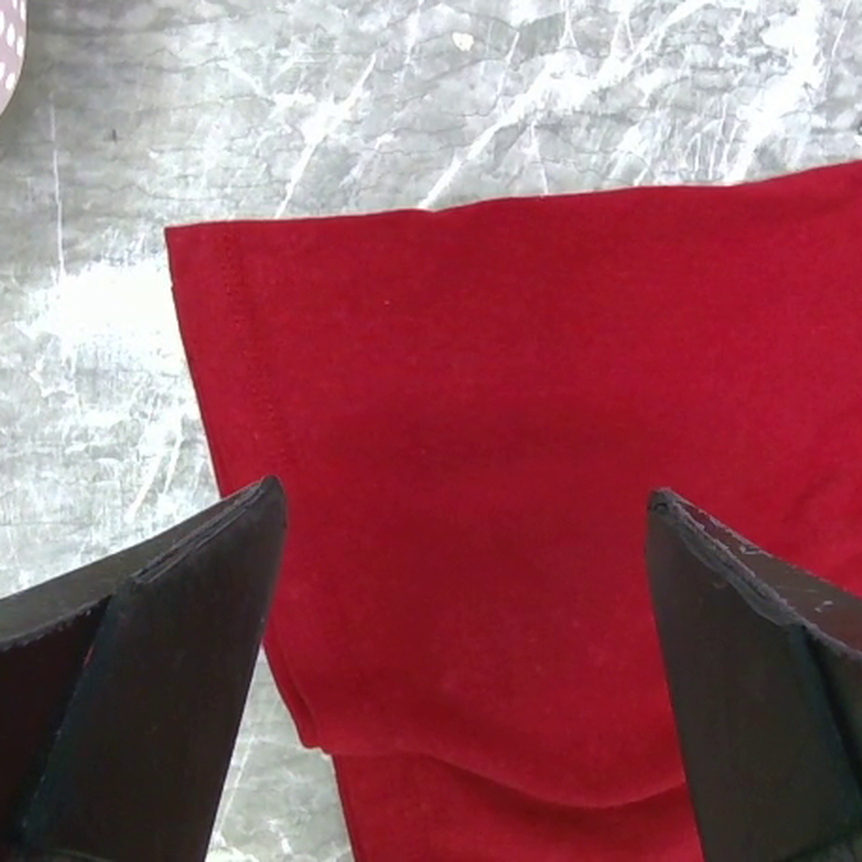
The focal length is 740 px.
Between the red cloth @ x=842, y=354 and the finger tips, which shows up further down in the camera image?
the finger tips
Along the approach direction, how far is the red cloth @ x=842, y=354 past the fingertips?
138 millimeters
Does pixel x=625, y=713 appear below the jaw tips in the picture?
yes
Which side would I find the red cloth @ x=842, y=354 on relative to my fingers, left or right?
right
